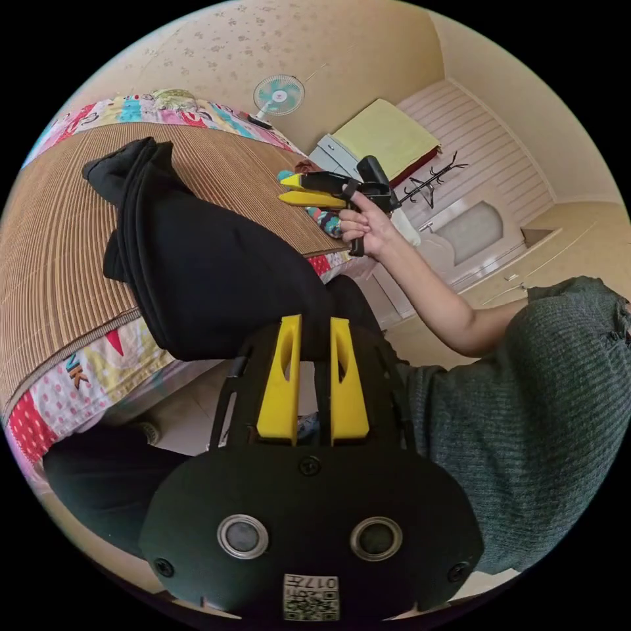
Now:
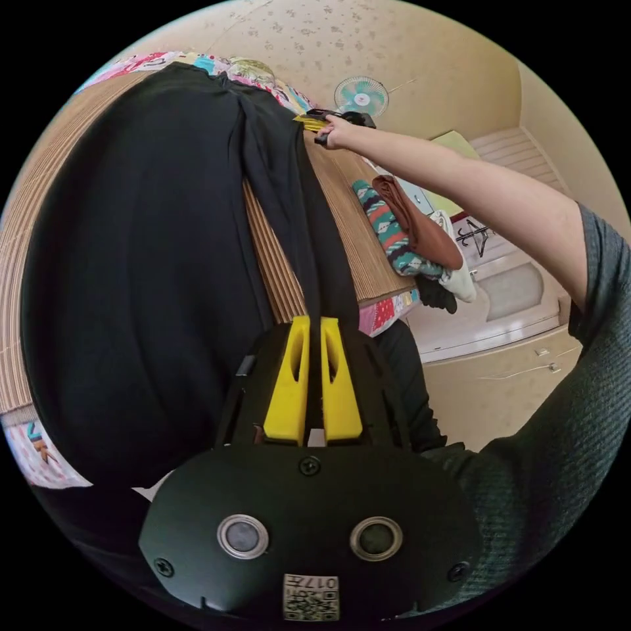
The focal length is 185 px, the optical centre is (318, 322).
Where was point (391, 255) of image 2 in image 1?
[321, 223]
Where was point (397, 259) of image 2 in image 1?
[326, 225]
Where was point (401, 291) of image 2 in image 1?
[338, 250]
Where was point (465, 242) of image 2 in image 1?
[413, 198]
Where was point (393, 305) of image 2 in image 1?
[328, 261]
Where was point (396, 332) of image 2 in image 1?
[338, 284]
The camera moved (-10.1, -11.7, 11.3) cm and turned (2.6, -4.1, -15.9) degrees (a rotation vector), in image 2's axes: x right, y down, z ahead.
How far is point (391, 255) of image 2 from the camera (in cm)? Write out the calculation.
Match in image 1: (321, 223)
Lens distortion: too large to triangulate
Estimated depth: about 65.6 cm
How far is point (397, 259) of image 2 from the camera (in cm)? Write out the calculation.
Match in image 1: (326, 225)
Lens distortion: too large to triangulate
Estimated depth: about 64.0 cm
